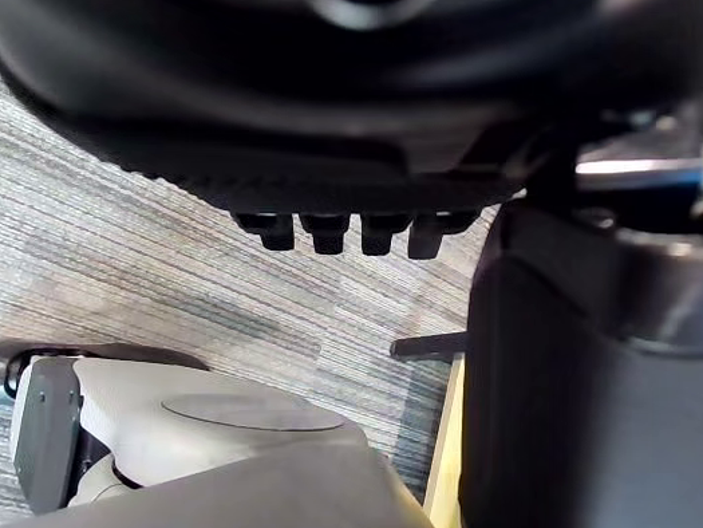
Guess how far the spot at pixel <386, 495> is from the lens. Answer in centimeters.
8.3 cm
I want to know how far the spot at pixel <237, 481> is from the camera. Answer in centimeters.
7.3 cm
How much distance lies between the spot at pixel <133, 154> and the spot at pixel <362, 189>, point to point (centimeters)?
3.3 cm
Depth estimate for the spot at pixel <285, 205>, please. Answer in centimeters.
7.4 cm
For this image, determine the depth of the spot at pixel <293, 117>. Answer in centimeters.
4.8 cm
the camera and the spot at pixel <133, 154> less than 4 cm apart? Answer yes or no.
no
Distance of the spot at pixel <362, 189> from the lens (centimeters)?
6.4 cm
distance camera the spot at pixel <178, 199>
Answer in centimeters.
41.7 cm
